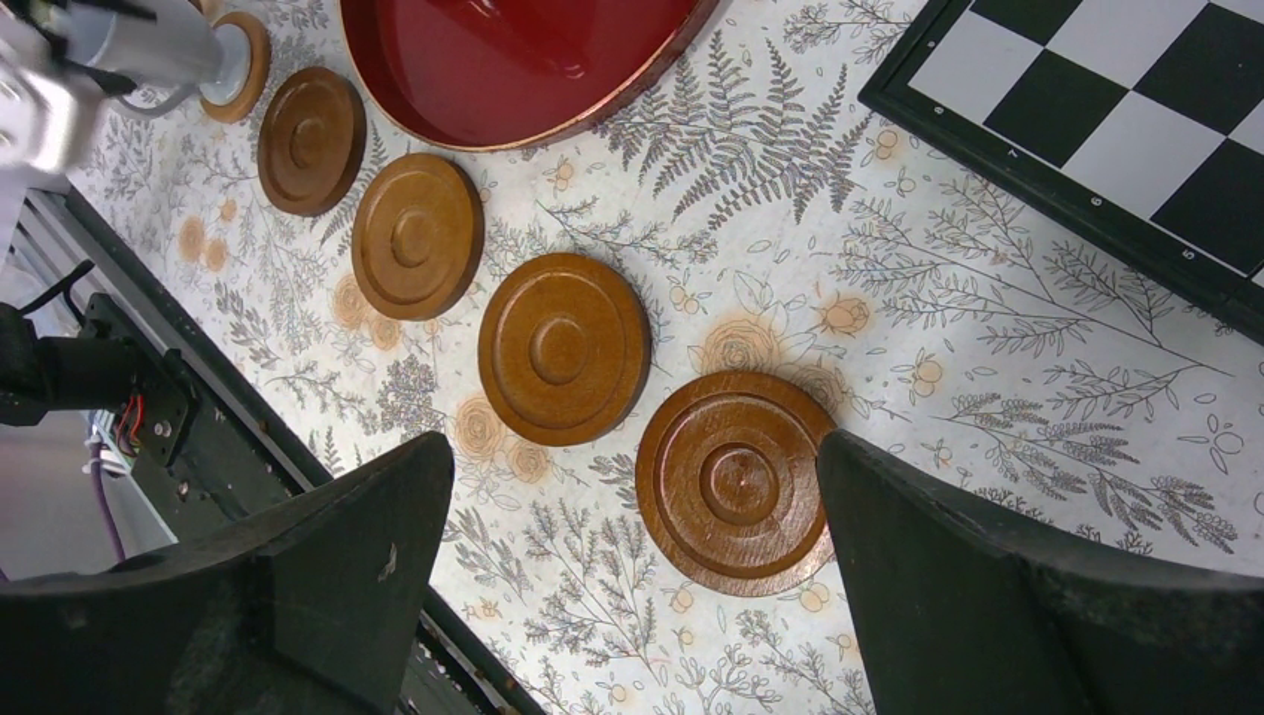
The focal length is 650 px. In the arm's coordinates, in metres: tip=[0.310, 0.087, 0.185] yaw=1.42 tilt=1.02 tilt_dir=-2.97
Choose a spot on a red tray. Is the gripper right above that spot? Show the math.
Red tray: pixel (494, 75)
Where the gripper would land: (806, 424)
Error right in the image ≈ -0.188 m
Error up in the image ≈ 0.215 m
Image right, in the arm's axes = (cos(yaw), sin(yaw)) = (cos(1.42), sin(1.42)) = (0.150, 0.989)
Image up, in the arm's axes = (-sin(yaw), cos(yaw)) = (-0.989, 0.150)
Move = error right * image right + error up * image up = -0.188 * (0.150, 0.989) + 0.215 * (-0.989, 0.150) = (-0.241, -0.154) m
New position = tip + move = (0.310, 0.087) + (-0.241, -0.154) = (0.069, -0.067) m
Length of the move = sqrt((-0.241)^2 + (-0.154)^2) = 0.286 m
Lined up (within 0.02 m)? 0.286 >= 0.02, so no
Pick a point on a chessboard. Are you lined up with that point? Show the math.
Chessboard: pixel (1090, 97)
Where the gripper would land: (806, 424)
Error right in the image ≈ 0.114 m
Error up in the image ≈ 0.127 m
Image right, in the arm's axes = (cos(yaw), sin(yaw)) = (cos(1.42), sin(1.42)) = (0.150, 0.989)
Image up, in the arm's axes = (-sin(yaw), cos(yaw)) = (-0.989, 0.150)
Move = error right * image right + error up * image up = 0.114 * (0.150, 0.989) + 0.127 * (-0.989, 0.150) = (-0.109, 0.132) m
New position = tip + move = (0.310, 0.087) + (-0.109, 0.132) = (0.201, 0.219) m
Length of the move = sqrt((-0.109)^2 + 0.132^2) = 0.171 m
Lined up (within 0.02 m)? 0.171 >= 0.02, so no
